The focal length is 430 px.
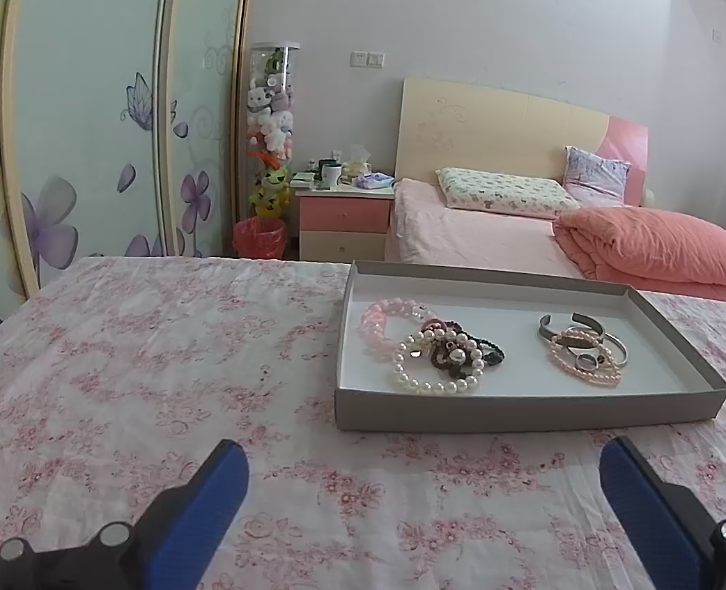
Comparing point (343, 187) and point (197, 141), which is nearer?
point (197, 141)

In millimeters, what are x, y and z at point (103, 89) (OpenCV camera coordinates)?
(-773, -599, 972)

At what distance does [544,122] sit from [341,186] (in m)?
1.152

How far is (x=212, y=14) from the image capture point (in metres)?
1.534

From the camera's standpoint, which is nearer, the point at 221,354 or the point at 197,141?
the point at 221,354

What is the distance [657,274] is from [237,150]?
209.0 cm

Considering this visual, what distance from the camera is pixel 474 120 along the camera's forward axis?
2.080 metres

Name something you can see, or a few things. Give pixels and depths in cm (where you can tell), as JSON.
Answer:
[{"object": "pink nightstand", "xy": [344, 220], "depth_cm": 204.9}, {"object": "shallow grey tray", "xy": [518, 412], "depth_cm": 25.9}, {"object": "cloth-covered table", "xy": [358, 568], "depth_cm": 18.2}, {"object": "bed", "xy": [497, 234], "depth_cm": 159.2}, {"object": "pink pearl bracelet", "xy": [588, 363]}]

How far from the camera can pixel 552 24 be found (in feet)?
6.084

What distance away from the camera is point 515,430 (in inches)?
10.57

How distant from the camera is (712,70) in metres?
1.823

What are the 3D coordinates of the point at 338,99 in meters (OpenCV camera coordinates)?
(-0.157, -1.038, 2.113)

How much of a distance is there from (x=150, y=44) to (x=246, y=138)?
3.325 ft

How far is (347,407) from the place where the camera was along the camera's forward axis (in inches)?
10.29

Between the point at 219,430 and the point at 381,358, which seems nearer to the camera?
the point at 219,430

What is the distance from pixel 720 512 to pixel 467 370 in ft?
0.748

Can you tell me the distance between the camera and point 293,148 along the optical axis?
7.310 ft

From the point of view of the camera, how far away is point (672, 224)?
1180 millimetres
